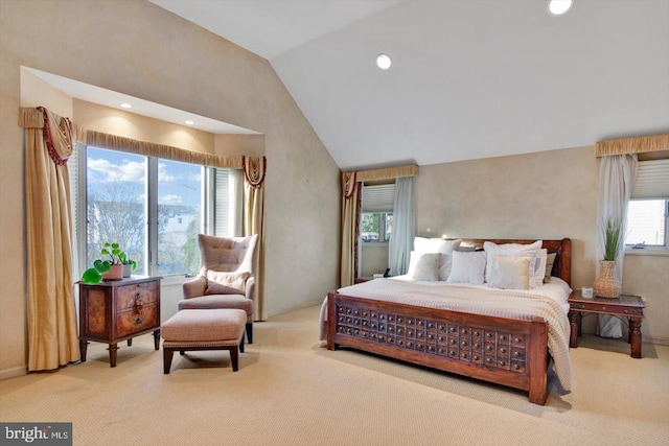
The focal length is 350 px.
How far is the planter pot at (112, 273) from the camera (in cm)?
316.0
